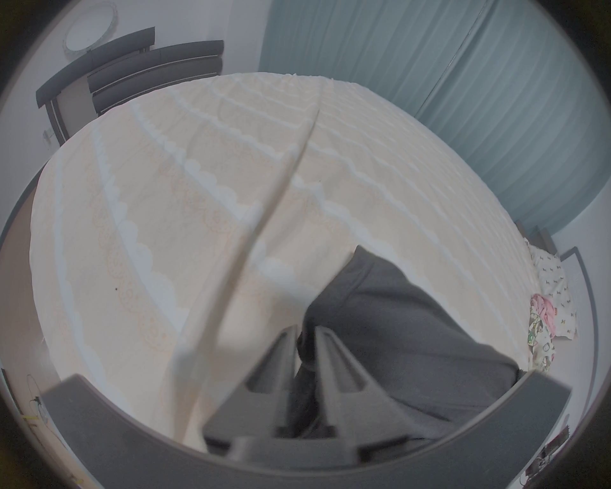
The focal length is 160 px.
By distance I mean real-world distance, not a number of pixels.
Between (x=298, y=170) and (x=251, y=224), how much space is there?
0.271 feet

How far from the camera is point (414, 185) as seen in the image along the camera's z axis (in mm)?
223

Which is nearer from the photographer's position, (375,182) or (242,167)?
(242,167)

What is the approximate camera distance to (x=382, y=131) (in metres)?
0.317

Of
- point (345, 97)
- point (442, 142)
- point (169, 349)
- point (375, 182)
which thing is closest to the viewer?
point (169, 349)

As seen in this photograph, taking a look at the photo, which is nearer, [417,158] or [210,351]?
[210,351]

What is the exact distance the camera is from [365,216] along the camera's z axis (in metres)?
0.155

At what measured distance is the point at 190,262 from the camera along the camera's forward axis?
9.3 cm

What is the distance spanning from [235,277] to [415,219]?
20.5 centimetres

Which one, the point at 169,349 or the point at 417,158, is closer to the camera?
the point at 169,349

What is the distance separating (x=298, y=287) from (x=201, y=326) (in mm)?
64

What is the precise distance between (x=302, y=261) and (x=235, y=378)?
0.279ft

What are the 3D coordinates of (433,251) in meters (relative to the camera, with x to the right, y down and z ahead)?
(0.153, 0.009, 0.164)

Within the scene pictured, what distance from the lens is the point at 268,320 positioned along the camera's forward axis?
9.3 centimetres

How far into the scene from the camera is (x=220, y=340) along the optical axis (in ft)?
0.263

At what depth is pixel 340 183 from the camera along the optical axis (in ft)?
0.554

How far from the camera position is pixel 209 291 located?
0.291ft

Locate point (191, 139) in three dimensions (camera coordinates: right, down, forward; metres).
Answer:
(-0.133, -0.123, 0.149)

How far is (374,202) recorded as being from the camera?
0.170 m

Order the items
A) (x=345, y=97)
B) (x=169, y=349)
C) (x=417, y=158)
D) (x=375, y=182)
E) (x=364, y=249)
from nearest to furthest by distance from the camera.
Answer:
(x=169, y=349), (x=364, y=249), (x=375, y=182), (x=417, y=158), (x=345, y=97)

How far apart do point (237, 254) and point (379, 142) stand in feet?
1.056

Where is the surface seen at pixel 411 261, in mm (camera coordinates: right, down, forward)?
(107, 17, 146)

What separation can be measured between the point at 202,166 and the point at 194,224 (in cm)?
7.0
